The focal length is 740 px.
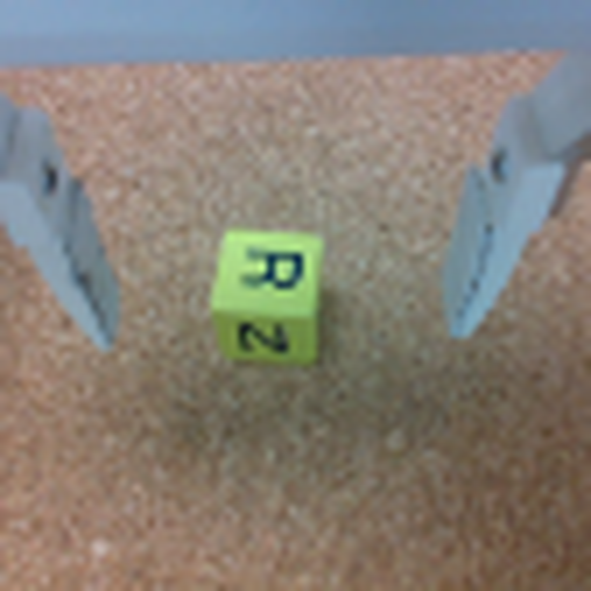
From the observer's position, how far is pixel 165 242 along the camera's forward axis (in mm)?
301

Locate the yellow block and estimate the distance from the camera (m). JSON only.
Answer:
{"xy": [270, 306], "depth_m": 0.242}

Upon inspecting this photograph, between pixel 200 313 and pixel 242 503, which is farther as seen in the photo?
pixel 200 313

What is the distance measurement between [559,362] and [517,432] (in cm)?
3.3

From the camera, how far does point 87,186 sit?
316mm

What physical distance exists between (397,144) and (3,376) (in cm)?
18.7

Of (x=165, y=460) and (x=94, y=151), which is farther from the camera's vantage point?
(x=94, y=151)

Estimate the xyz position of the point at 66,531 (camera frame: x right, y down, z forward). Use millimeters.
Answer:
(-76, 76, 241)

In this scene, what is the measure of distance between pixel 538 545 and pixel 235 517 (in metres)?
0.096

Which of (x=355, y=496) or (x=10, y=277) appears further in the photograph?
(x=10, y=277)

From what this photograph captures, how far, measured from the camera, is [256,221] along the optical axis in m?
0.306

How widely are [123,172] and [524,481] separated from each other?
204 millimetres

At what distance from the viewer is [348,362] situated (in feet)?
0.888

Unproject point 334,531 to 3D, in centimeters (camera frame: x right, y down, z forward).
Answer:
(1.0, 7.6, 23.9)

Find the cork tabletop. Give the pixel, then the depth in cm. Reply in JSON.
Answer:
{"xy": [299, 496], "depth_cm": 24.5}

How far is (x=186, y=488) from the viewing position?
0.812 feet

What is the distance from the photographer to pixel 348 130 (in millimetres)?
332

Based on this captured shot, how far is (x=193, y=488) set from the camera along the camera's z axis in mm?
247

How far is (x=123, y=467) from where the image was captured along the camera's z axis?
25.2 centimetres
